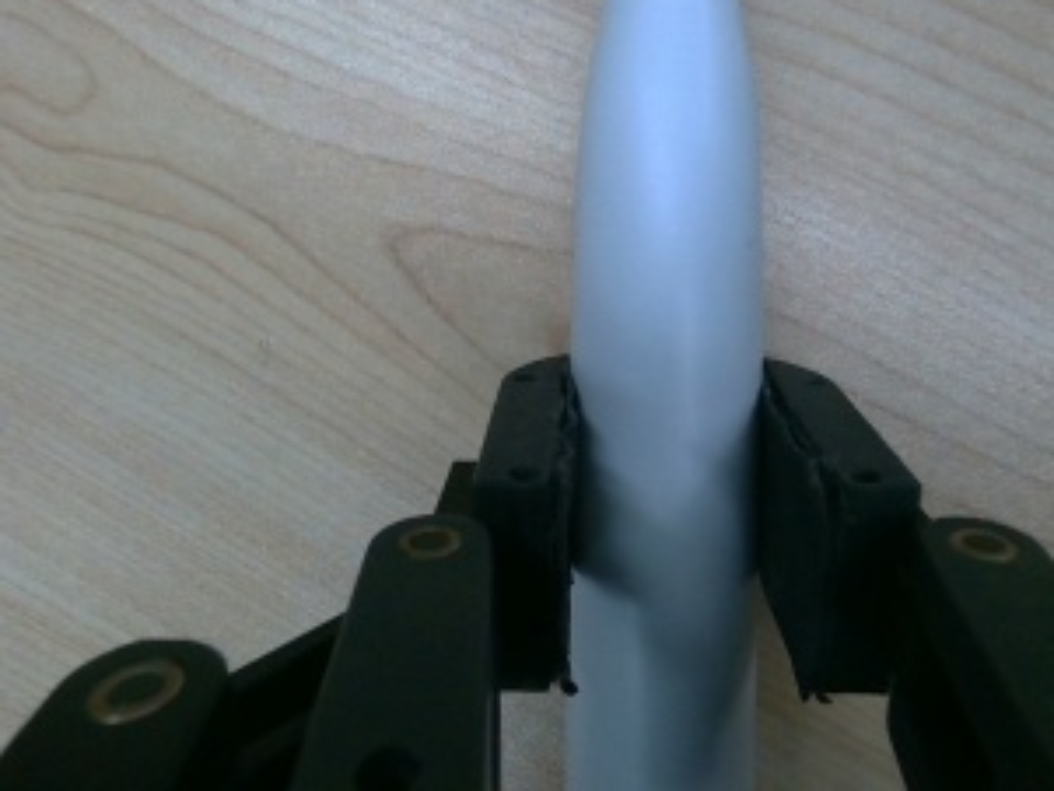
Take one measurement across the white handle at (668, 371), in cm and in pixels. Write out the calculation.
True span ≈ 2.2 cm
Edges: (571, 369), (760, 373)
Apparent span = √((760 − 571)² + (373 − 369)²) = 189 px
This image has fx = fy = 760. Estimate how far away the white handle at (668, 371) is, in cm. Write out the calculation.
Depth = focal length × true span ÷ apparent span = 760 × 2.2 ÷ 189 = 8.8 cm
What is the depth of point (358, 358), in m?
0.115
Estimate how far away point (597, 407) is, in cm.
8.6
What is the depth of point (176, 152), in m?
0.116
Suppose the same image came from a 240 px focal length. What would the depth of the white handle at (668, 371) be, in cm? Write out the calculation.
Depth = focal length × true span ÷ apparent span = 240 × 2.2 ÷ 189 = 2.8 cm
